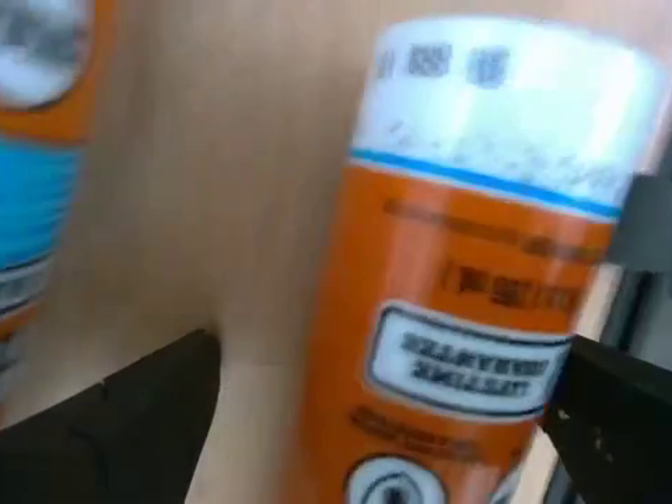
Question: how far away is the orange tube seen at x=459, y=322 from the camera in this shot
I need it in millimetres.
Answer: 68 millimetres

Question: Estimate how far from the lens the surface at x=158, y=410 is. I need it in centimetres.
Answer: 7.3 centimetres

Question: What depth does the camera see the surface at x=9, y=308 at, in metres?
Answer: 0.072 metres

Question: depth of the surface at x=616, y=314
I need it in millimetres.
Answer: 107 millimetres

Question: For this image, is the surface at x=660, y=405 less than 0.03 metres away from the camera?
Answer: No

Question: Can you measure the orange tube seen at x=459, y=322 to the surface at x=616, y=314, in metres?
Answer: 0.062 metres

